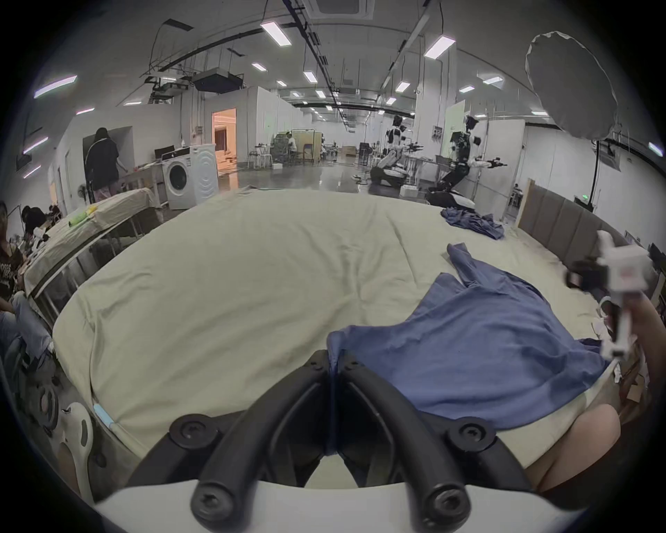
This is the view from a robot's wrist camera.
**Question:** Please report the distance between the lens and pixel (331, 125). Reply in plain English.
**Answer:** Its depth is about 6.147 metres.

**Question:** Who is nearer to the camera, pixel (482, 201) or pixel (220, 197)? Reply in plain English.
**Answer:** Pixel (220, 197) is nearer.

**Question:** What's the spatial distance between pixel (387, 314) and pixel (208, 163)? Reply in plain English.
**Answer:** Just about 2.974 metres.

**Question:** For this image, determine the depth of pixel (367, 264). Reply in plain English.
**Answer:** Somewhere near 0.419 metres.

